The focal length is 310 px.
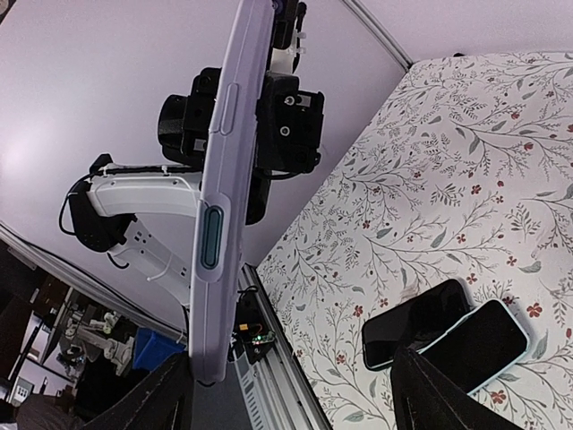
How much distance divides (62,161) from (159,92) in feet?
0.953

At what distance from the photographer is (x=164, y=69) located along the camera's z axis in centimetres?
60.1

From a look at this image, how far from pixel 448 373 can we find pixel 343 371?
0.164 metres

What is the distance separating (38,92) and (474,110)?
0.922 m

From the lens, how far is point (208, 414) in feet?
1.810

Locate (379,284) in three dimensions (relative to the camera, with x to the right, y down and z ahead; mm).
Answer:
(135, 105, 432)

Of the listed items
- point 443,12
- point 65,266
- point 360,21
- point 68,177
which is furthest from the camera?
point 360,21

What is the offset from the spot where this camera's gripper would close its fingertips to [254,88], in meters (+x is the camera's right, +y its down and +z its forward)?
(-0.013, -0.095, 0.003)

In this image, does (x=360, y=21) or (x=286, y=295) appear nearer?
(x=286, y=295)

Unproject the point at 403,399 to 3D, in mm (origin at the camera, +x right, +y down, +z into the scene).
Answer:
(37, 60, 82)

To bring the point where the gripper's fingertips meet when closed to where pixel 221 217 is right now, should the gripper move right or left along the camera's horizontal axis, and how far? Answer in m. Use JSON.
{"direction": "left", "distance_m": 0.022}

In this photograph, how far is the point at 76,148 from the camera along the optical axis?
23.05 inches

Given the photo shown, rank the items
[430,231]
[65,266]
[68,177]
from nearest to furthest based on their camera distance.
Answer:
[430,231] → [68,177] → [65,266]

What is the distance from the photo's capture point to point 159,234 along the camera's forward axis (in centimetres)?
73.1

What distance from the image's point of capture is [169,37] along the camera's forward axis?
0.579 metres

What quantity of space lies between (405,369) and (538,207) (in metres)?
0.339

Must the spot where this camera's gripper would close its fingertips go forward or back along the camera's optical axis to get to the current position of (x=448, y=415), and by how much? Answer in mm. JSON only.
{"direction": "back", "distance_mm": 41}

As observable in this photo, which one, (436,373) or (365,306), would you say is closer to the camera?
(436,373)

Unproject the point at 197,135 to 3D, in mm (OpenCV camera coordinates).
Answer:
(-68, -58, 217)

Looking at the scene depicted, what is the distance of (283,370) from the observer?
476mm

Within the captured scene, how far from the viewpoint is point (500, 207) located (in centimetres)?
33.1

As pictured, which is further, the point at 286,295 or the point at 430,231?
the point at 286,295

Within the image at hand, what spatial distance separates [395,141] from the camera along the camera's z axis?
0.596 metres

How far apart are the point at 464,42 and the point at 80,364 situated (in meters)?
4.053

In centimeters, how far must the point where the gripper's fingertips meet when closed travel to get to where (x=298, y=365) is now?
41.9

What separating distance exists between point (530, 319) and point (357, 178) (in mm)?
452

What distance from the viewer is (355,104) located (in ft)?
2.534
